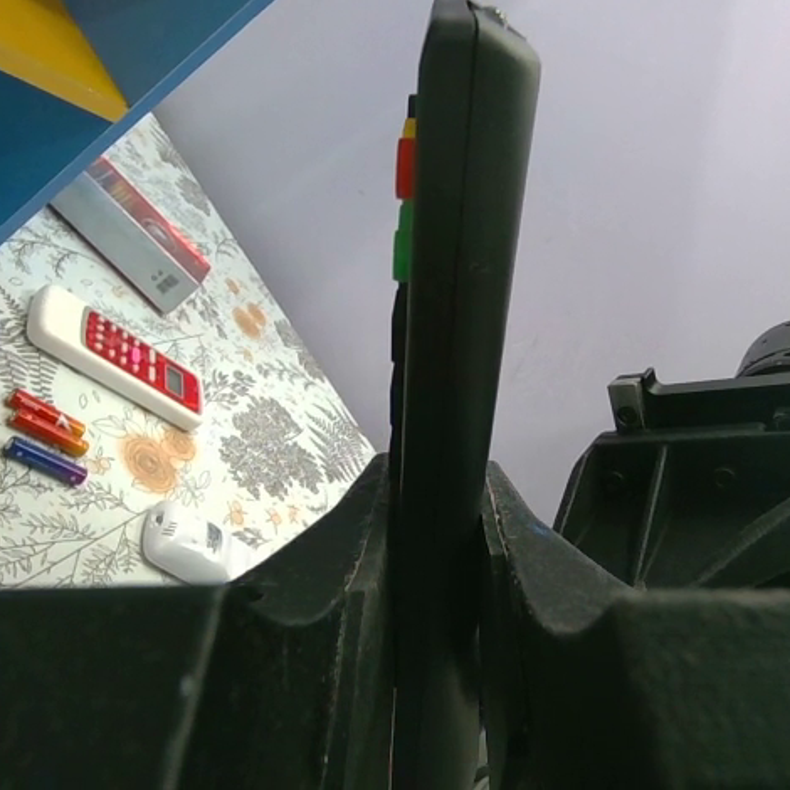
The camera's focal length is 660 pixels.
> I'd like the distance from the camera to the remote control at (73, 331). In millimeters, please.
414 millimeters
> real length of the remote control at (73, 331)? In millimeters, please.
132 millimeters
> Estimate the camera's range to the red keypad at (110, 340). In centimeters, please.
44.1 centimeters
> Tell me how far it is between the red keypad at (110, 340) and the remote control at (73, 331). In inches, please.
1.1 inches
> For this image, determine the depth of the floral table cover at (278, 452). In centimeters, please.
58.5 centimeters
